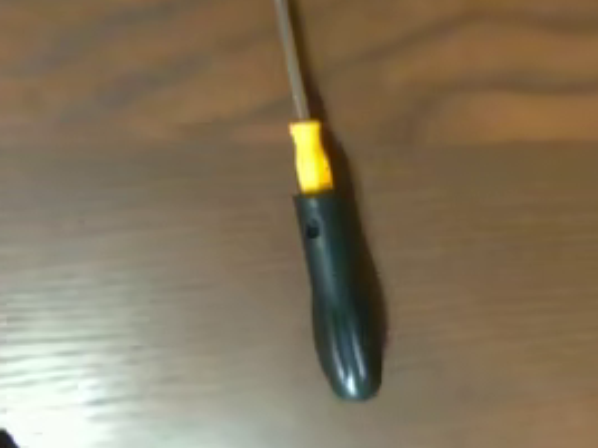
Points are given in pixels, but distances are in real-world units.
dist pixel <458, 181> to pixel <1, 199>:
15.9 cm
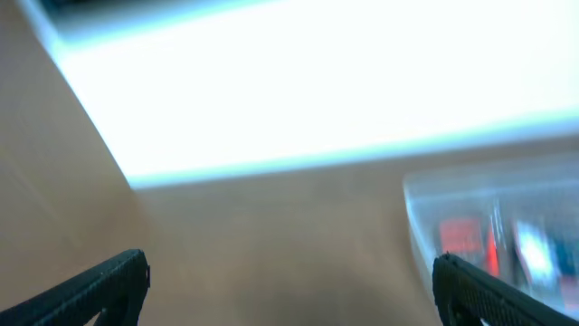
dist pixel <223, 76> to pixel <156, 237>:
34.9 cm
